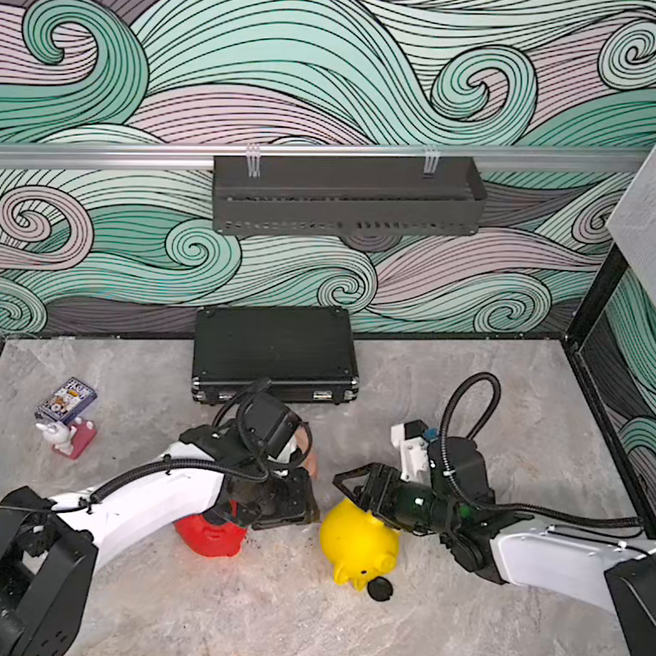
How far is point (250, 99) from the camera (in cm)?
91.1
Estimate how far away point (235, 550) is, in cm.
92.3
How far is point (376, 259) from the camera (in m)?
1.158
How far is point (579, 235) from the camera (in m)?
1.107
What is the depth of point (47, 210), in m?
1.071
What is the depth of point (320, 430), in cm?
109.1
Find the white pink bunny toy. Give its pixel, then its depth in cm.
(70, 440), 102.8 cm
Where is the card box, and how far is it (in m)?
(66, 402), 1.108 m
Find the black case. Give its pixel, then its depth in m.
(308, 353), 1.149 m
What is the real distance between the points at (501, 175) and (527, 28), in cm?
22.5
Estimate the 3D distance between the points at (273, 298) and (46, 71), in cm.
54.5
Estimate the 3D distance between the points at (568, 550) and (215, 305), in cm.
79.4
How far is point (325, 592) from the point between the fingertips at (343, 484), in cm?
15.9
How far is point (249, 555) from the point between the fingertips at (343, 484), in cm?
18.2
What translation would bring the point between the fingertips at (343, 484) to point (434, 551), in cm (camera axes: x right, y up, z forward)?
14.4, -10.8, 3.6
